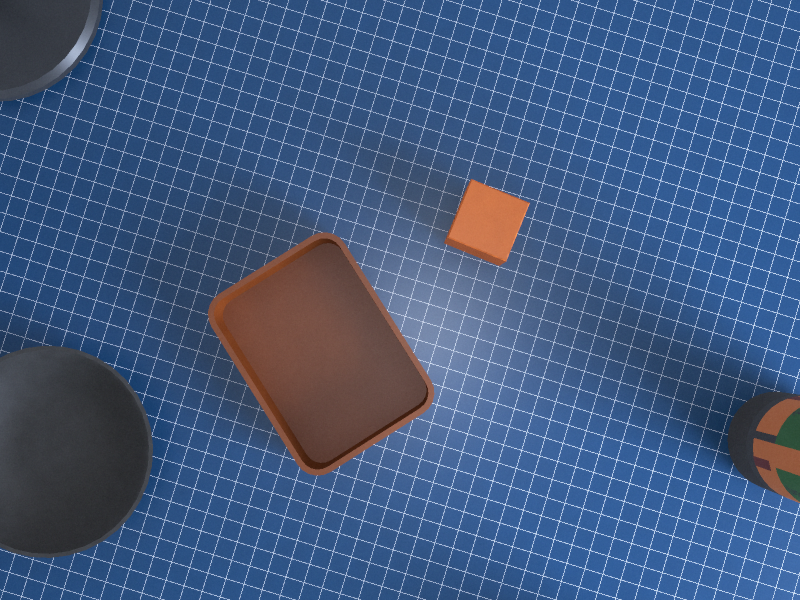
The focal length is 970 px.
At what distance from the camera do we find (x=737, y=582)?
748 mm

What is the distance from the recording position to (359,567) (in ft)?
2.445

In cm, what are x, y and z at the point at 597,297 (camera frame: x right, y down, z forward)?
(15.4, -0.2, 75.5)

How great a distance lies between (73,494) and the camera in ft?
2.432

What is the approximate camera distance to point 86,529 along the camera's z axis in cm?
72.5

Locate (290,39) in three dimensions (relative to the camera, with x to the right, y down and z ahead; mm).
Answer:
(-86, -205, 760)

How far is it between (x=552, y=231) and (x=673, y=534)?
0.253 m

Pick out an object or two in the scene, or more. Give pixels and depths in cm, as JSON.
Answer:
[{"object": "block", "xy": [486, 223], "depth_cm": 70.9}, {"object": "tray", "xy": [321, 353], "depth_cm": 74.8}]

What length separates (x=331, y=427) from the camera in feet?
2.448

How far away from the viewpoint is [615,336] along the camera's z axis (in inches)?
29.68

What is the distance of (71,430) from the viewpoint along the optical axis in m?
0.743

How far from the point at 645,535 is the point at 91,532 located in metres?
0.421

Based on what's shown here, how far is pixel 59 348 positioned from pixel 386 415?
0.249m

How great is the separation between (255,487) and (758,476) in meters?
0.376

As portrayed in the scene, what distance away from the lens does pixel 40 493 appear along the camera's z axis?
74.1 cm
